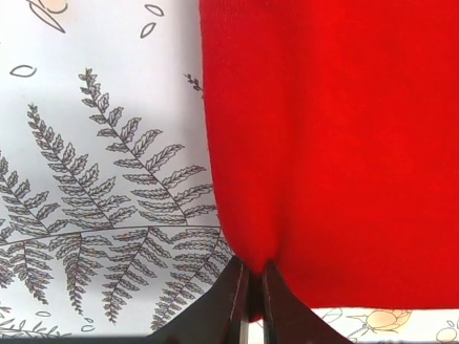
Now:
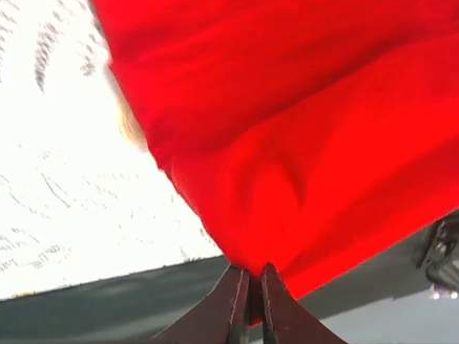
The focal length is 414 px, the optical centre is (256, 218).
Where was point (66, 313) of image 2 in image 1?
out of view
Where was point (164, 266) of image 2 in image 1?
out of view
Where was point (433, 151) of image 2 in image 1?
out of view
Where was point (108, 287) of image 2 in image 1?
out of view
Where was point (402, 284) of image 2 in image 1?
out of view
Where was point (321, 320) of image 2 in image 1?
on the gripper
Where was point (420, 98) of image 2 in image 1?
out of view
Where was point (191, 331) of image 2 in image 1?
on the gripper
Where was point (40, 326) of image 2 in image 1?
out of view
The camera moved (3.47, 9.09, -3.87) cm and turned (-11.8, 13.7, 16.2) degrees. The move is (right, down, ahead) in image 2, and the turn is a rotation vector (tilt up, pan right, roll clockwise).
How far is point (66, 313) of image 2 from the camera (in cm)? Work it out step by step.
In image 1: out of view, so can't triangulate
Estimated depth ≈ 28.2 cm
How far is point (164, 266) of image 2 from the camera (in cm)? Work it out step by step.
In image 1: out of view, so can't triangulate
Estimated depth ≈ 29.8 cm
